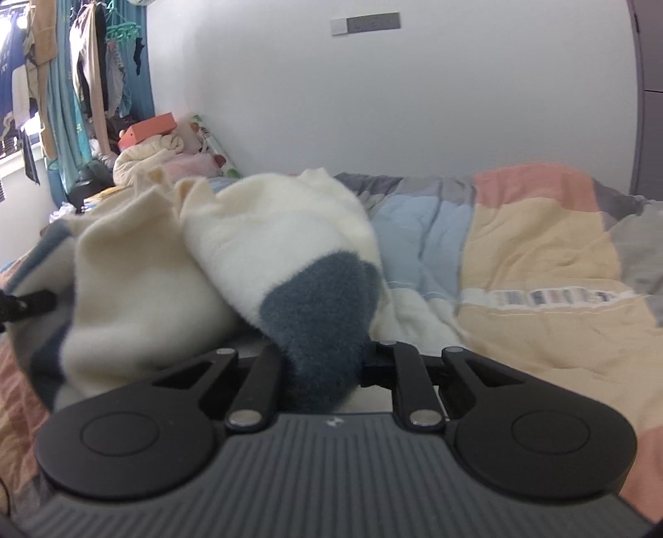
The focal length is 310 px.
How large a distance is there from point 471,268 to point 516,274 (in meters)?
0.054

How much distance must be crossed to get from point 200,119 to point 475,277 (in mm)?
1979

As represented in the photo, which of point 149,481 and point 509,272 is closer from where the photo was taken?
point 149,481

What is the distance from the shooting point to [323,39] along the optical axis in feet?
4.173

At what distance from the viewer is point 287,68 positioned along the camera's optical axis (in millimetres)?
1414

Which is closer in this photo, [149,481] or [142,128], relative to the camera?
[149,481]

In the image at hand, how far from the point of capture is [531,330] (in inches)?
8.95

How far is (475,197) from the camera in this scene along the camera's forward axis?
1.588 feet

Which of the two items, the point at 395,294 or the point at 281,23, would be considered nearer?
the point at 395,294

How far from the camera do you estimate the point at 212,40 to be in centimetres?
143.9

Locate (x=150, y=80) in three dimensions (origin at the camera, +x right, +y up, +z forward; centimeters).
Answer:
(-138.5, 130.8, 171.7)

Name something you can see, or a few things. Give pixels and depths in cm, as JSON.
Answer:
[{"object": "patchwork quilt", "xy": [534, 257], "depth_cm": 31.8}]

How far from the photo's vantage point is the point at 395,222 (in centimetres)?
44.7

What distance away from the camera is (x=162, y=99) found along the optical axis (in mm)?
1778

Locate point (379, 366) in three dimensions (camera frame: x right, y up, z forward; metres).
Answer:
(0.014, -0.034, 0.090)

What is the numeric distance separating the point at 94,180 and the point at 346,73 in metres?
1.599

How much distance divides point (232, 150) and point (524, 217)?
5.853 feet

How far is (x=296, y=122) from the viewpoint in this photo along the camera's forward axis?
5.101ft
